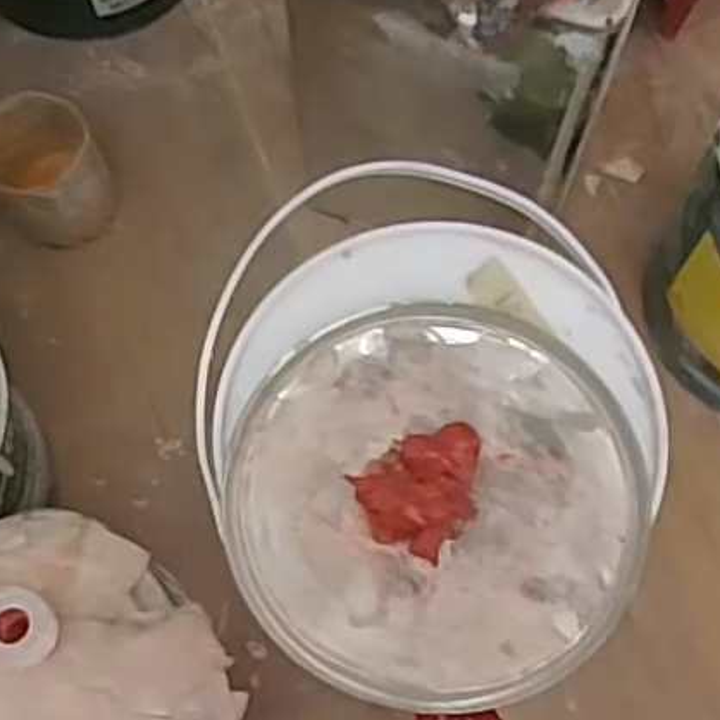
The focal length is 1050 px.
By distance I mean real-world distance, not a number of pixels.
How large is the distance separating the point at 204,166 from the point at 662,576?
0.385 m

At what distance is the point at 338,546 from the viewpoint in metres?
0.370

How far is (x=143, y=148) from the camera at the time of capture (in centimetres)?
69.6

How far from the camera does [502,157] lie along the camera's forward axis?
0.533m

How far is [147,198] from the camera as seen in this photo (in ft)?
2.252

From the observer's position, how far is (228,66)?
0.712 metres

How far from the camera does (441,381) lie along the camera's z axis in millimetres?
399

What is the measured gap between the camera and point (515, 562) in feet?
1.214

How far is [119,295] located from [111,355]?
1.60 inches

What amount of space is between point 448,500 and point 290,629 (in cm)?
7.3

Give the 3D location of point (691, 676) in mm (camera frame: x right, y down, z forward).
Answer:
(183, 175, 561)

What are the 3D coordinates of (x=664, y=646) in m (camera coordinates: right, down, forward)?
(0.169, 0.160, 0.565)

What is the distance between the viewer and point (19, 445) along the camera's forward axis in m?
0.532

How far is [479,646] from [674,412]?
29.8 cm

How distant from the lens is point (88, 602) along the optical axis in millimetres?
449

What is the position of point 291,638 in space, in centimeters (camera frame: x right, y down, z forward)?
(-2.3, 9.7, 35.5)
